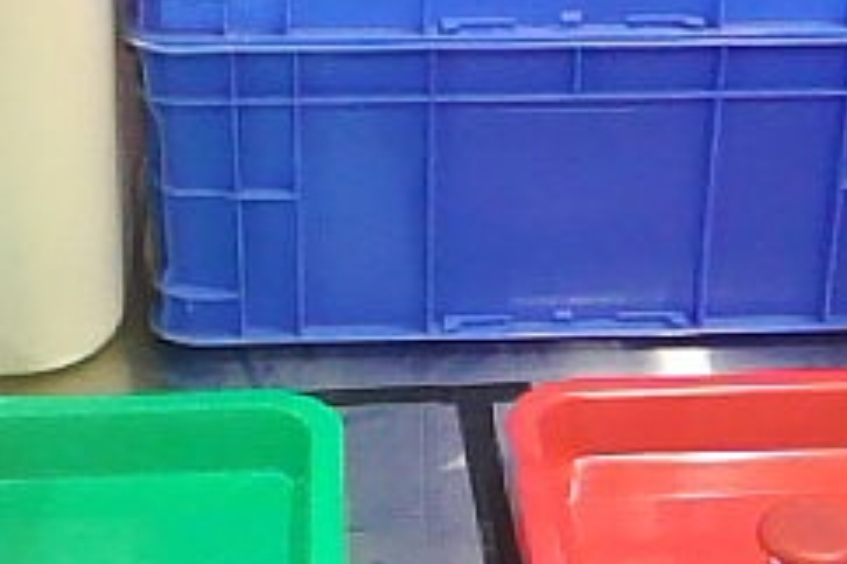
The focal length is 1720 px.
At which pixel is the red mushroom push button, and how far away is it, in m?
(810, 548), 0.597 m
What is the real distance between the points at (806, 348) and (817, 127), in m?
0.117
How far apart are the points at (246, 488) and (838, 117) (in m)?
0.331
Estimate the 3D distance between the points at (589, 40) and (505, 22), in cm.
4.0
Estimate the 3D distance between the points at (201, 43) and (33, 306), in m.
0.150
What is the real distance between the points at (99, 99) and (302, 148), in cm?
10.0
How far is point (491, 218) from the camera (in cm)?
85.2
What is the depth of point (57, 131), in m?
0.782
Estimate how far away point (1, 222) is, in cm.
79.1
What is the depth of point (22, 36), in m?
0.754
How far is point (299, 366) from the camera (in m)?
0.861
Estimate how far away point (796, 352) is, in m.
0.875
